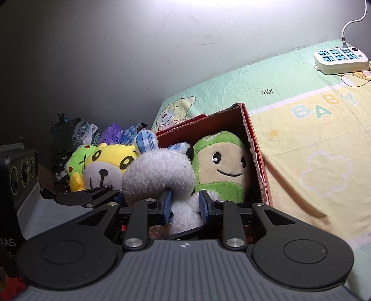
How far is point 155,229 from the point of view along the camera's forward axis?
14.1 centimetres

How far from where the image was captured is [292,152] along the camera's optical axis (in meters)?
0.25

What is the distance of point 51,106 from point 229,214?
43.39 inches

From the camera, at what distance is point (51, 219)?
0.325ft

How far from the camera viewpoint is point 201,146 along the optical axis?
20.3 cm

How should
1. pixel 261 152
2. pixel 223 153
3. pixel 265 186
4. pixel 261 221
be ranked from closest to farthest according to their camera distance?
pixel 261 221
pixel 265 186
pixel 223 153
pixel 261 152

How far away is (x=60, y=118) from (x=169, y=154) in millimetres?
960

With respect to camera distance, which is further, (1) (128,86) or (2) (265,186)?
(1) (128,86)

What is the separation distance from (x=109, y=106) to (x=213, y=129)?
0.67 m

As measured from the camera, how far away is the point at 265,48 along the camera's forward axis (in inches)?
18.02

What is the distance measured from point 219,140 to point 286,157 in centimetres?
14.4

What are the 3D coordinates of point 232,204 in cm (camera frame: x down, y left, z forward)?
(3.0, -2.6, 9.1)

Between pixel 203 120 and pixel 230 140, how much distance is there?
1.90 inches

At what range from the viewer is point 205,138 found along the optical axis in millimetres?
212

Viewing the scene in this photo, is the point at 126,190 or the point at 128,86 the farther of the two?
the point at 128,86

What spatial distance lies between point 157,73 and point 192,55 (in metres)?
0.15

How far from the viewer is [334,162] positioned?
0.20 metres

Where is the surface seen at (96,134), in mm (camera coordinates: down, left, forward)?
(-78, 439, 761)

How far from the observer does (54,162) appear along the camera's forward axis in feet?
1.99

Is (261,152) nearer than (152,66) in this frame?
Yes

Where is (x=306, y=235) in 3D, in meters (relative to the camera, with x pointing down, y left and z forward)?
(0.035, -0.048, 0.051)

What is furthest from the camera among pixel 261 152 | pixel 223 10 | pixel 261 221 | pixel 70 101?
pixel 70 101

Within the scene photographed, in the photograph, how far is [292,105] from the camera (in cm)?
31.0
